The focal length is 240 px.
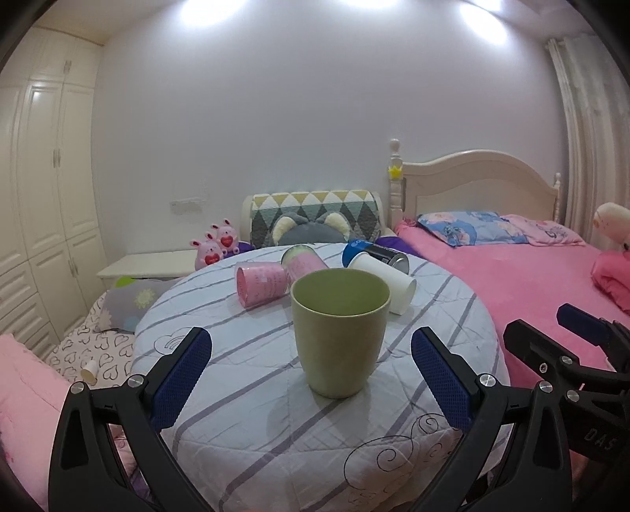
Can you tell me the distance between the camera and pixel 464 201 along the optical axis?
1.310 m

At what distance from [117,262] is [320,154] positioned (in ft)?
5.180

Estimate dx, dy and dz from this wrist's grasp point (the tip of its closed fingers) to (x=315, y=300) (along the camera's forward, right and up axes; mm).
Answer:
(82, 6, -2)

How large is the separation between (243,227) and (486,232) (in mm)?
1308

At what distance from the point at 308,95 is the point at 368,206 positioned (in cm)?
71.7

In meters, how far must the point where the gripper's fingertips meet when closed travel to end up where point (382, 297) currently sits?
0.083

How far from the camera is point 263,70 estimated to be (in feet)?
3.545

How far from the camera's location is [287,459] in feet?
0.445

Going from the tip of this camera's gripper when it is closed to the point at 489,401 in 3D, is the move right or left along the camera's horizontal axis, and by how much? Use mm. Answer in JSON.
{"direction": "right", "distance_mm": 56}

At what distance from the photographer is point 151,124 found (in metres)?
1.177

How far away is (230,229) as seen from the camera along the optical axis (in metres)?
1.046

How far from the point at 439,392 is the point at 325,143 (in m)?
1.363

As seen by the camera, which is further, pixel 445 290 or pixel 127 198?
pixel 127 198

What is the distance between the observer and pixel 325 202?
1226 mm

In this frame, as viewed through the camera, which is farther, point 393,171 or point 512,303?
point 393,171

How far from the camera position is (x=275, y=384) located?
20.8 cm

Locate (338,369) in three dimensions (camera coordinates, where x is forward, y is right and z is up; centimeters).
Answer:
(17.0, 2.1, -8.4)

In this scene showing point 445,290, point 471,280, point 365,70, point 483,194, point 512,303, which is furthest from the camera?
point 483,194

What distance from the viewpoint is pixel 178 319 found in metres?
0.312

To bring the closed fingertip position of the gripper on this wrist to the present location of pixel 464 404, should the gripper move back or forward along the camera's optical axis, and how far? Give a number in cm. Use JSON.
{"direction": "back", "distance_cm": 7.4}

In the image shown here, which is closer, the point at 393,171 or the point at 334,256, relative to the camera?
the point at 334,256

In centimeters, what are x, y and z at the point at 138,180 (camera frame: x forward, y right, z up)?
(131.7, -118.8, 54.4)

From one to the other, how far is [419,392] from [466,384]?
151 millimetres

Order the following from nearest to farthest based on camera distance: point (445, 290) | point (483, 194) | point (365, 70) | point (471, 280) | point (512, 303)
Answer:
point (445, 290)
point (512, 303)
point (471, 280)
point (365, 70)
point (483, 194)

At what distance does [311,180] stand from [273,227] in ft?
1.214

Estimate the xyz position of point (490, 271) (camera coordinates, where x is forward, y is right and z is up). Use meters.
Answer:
(0.731, 0.683, -0.046)

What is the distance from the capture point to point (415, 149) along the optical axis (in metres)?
1.234
